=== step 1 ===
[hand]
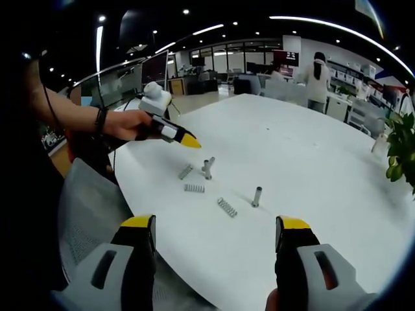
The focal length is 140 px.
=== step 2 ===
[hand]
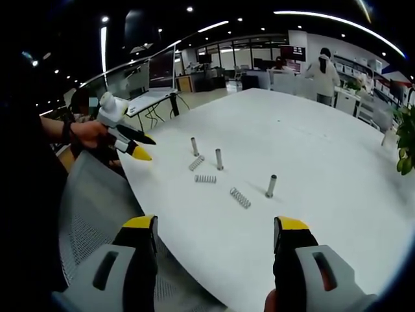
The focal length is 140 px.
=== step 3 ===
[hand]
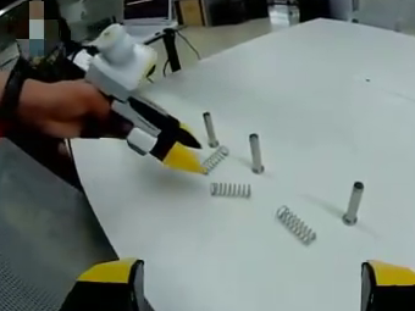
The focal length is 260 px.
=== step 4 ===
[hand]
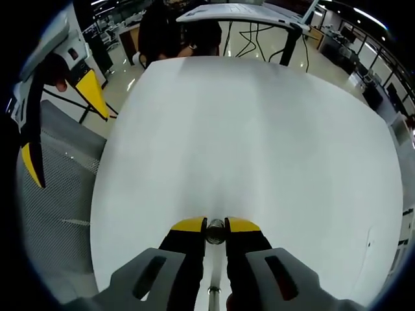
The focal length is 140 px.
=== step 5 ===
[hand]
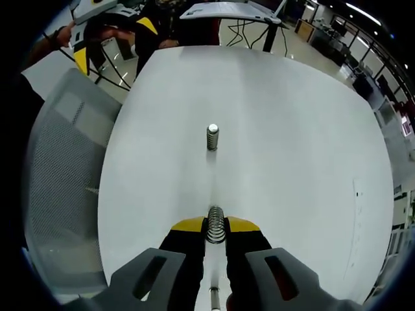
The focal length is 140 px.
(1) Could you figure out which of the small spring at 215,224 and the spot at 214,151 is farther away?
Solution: spot at 214,151
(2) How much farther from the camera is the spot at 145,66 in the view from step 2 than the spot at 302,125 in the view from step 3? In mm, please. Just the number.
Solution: 4069
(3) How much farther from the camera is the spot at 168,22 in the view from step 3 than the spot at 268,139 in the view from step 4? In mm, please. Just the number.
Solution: 399
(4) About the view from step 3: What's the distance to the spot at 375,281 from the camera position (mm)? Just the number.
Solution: 65
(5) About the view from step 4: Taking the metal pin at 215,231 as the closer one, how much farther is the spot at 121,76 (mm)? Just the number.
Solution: 1426
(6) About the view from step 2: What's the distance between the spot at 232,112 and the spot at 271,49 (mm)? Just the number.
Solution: 5767
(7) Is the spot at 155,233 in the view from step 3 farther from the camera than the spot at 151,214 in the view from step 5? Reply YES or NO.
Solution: YES
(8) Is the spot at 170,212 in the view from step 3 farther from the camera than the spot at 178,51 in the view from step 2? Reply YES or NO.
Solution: NO
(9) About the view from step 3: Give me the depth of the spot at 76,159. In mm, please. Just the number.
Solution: 490
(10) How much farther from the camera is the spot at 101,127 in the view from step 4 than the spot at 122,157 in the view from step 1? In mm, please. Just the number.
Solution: 644
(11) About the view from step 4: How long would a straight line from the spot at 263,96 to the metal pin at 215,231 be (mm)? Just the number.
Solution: 241
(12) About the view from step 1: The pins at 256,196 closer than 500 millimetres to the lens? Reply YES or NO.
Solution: YES
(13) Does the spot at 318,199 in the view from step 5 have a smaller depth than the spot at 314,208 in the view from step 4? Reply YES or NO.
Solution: NO
